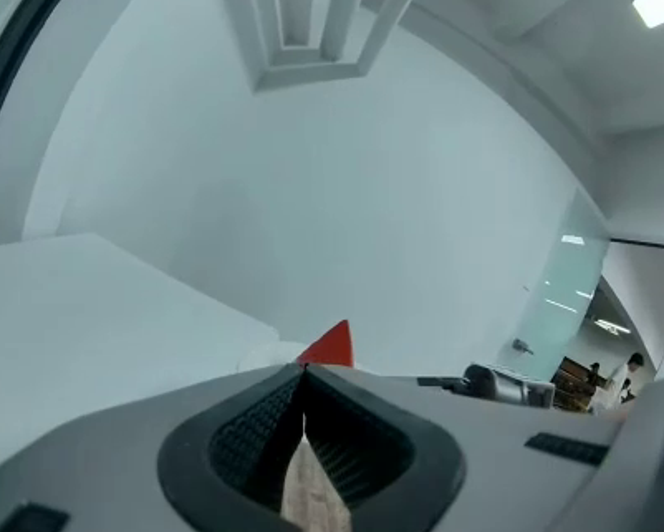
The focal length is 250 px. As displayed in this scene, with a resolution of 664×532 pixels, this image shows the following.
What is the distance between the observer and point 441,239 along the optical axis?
1493mm

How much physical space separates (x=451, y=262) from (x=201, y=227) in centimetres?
151.4

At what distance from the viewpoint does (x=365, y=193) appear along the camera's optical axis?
1373 mm

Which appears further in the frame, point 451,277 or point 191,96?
point 451,277

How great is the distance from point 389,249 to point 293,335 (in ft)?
2.494

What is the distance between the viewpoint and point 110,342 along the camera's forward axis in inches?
11.38

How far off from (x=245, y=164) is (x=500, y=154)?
1.666m

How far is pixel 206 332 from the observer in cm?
47.5

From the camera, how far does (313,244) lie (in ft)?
4.536

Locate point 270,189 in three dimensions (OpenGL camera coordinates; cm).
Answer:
(-33.1, 41.5, -128.9)

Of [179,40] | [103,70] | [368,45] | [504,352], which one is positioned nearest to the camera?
[103,70]

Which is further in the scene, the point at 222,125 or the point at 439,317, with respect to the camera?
the point at 439,317

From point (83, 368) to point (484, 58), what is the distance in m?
2.600

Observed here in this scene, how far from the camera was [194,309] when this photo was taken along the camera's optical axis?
1.727 ft

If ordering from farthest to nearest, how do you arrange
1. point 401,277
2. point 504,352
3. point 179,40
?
point 504,352 > point 401,277 > point 179,40

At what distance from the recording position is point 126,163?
0.547 metres

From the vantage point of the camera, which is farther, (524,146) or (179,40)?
(524,146)

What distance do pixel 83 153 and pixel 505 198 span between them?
2.109 meters

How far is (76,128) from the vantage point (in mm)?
303

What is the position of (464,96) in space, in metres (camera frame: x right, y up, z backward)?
(0.914, 1.086, -1.368)

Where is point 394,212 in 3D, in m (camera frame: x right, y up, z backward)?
(0.366, 0.300, -1.414)

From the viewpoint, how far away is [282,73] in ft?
3.856

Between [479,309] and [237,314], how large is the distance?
160.9 centimetres
